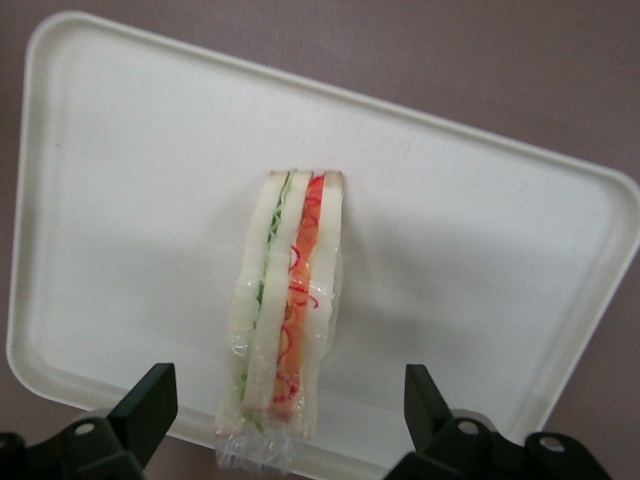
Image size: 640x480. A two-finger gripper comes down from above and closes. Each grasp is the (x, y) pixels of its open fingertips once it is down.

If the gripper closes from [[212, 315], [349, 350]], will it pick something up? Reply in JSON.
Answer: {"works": true}

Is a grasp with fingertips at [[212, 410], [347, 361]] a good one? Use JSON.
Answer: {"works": true}

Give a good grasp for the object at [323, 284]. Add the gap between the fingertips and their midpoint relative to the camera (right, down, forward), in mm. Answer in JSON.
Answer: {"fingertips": [[217, 332], [346, 351]], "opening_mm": 72, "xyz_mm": [-23, 53, 212]}

